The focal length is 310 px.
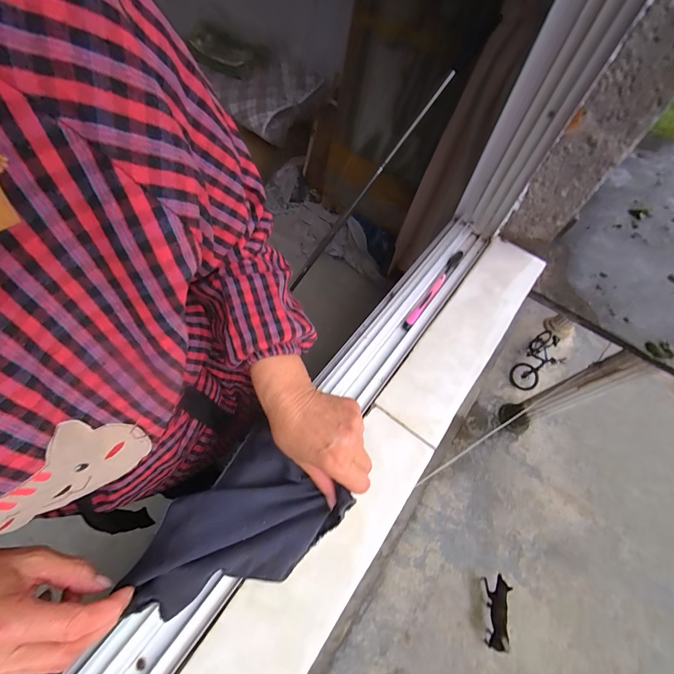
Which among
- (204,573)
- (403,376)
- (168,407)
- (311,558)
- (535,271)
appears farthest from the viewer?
(535,271)

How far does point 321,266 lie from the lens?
183.1cm

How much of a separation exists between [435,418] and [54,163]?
0.408 m

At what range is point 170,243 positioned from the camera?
0.584 feet

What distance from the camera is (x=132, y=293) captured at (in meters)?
0.184

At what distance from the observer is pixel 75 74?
13.5cm

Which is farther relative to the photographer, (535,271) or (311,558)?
(535,271)

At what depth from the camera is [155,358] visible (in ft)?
0.695

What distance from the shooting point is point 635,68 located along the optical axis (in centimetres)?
34.4

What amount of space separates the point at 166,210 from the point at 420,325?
1.213 ft

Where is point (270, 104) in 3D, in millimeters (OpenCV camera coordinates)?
(-312, -1099, 1474)

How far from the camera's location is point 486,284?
0.513m

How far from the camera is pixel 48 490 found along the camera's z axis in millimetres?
211

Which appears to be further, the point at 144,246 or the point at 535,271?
the point at 535,271

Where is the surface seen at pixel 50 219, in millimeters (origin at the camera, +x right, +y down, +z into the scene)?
(-139, -57, 152)

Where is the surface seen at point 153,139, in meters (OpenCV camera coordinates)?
(-0.094, -0.101, 0.160)

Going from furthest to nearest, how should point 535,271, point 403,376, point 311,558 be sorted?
1. point 535,271
2. point 403,376
3. point 311,558

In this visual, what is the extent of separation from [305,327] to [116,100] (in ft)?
0.726

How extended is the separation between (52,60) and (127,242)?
7.5 centimetres

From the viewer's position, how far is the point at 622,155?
1.305 feet

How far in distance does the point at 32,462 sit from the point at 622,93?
64.2 cm

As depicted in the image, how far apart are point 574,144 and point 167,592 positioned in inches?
27.35

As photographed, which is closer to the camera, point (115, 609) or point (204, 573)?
point (115, 609)
